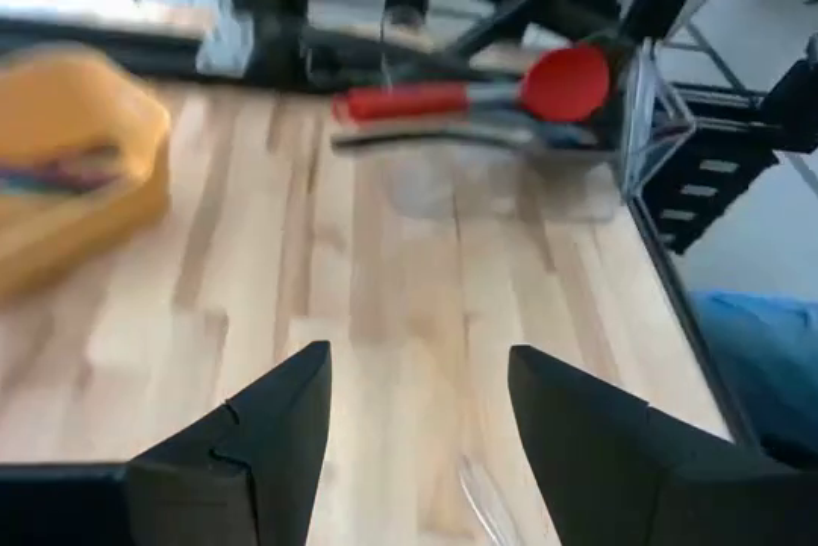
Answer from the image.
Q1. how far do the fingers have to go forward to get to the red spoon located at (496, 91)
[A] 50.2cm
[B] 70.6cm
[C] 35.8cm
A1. C

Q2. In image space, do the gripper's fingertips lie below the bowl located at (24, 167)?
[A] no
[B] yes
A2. B

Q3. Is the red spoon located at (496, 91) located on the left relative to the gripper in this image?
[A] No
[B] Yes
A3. A

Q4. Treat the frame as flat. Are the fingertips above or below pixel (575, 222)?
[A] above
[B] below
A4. B

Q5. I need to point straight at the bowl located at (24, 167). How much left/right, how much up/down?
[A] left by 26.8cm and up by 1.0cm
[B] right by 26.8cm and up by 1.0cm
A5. A

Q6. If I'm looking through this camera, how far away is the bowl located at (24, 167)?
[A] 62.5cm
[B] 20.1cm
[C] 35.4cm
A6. C

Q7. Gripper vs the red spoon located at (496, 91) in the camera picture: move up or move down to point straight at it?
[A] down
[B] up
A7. B

